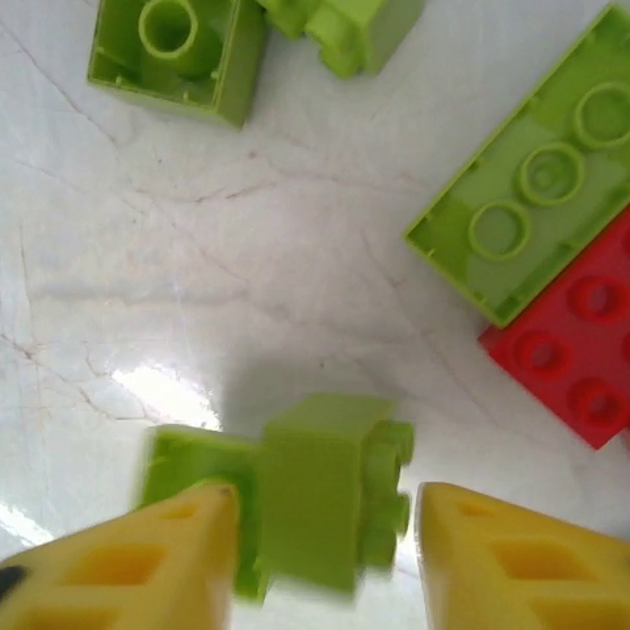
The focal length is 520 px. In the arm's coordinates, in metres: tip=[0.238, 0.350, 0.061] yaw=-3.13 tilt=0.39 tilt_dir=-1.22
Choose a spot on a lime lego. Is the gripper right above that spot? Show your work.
Lime lego: at (324, 479)
Where the gripper would land: (326, 509)
Gap right in the image ≈ 0.000 m
Gap up in the image ≈ 0.005 m
Image right, in the arm's axes = (cos(yaw), sin(yaw)) = (cos(-3.13), sin(-3.13)) = (-1.000, -0.012)
Image up, in the arm's axes = (-sin(yaw), cos(yaw)) = (0.012, -1.000)
Move = gap right × image right + gap up × image up = 0.000 × (-1.000, -0.012) + 0.005 × (0.012, -1.000) = (0.000, -0.005) m
New position = tip + move = (0.238, 0.350) + (0.000, -0.005) = (0.238, 0.345) m
Distance to move = √(0.000² + (-0.005)²) = 0.005 m
Lined up (within 0.02 m)? 0.005 < 0.02, so yes
